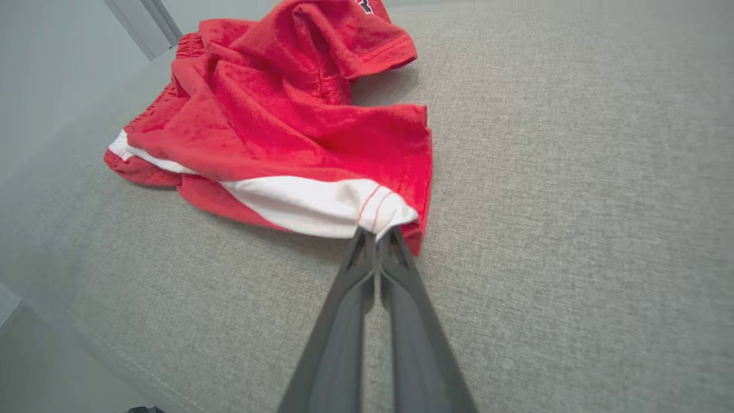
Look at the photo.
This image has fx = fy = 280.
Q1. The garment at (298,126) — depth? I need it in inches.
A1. 7.3

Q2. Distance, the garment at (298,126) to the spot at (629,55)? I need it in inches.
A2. 9.2

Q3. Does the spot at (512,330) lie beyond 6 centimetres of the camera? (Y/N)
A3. Y

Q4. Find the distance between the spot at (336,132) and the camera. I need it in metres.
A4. 0.172

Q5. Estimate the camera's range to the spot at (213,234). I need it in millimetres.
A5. 189

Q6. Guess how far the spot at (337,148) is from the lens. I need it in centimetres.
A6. 17.8

